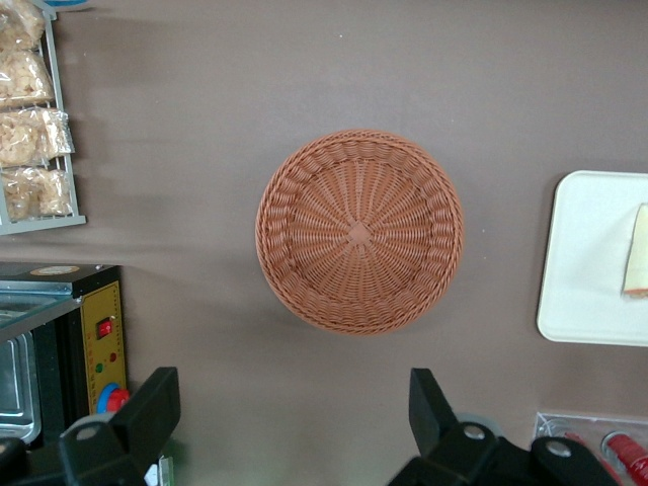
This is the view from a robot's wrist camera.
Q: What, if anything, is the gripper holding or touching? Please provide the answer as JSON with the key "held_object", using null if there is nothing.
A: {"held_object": null}
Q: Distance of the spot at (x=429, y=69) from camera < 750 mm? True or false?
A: true
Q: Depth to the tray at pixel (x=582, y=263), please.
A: It's about 606 mm away.
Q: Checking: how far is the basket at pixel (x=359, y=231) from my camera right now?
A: 601 mm, roughly.
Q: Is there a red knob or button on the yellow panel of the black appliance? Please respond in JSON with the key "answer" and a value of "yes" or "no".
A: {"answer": "yes"}
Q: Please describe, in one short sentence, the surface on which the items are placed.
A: The items are placed on a plain, smooth grey surface.
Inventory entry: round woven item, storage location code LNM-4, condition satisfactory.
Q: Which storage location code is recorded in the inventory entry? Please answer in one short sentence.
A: The recorded storage location code is LNM-4.
